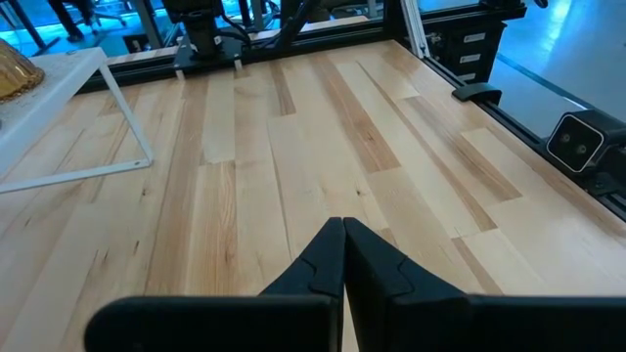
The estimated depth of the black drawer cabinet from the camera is 71 centimeters.
